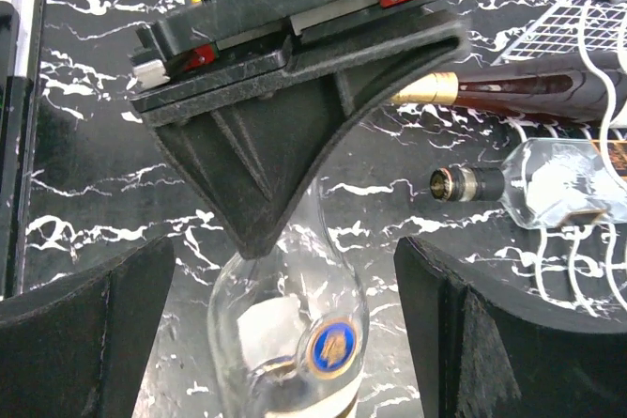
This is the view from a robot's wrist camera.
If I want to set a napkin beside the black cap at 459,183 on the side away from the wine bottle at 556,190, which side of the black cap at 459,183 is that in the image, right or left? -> left
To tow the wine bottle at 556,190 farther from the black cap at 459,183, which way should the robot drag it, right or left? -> right
